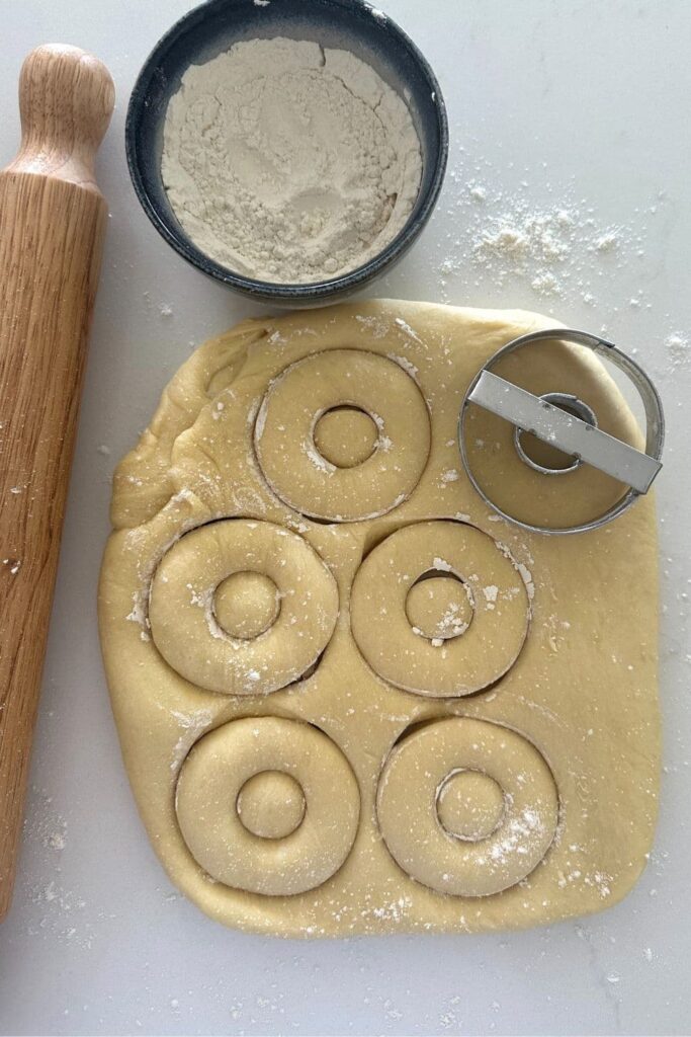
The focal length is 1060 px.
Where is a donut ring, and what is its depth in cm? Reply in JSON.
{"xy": [199, 620], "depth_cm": 43.8}
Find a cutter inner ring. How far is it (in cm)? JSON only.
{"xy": [568, 408], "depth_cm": 43.3}
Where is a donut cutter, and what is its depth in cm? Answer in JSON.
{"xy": [570, 425], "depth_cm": 40.6}
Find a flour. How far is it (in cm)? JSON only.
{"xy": [290, 161], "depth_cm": 42.4}
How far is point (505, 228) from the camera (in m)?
0.467
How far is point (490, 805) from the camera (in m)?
0.439
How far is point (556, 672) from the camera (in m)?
0.443
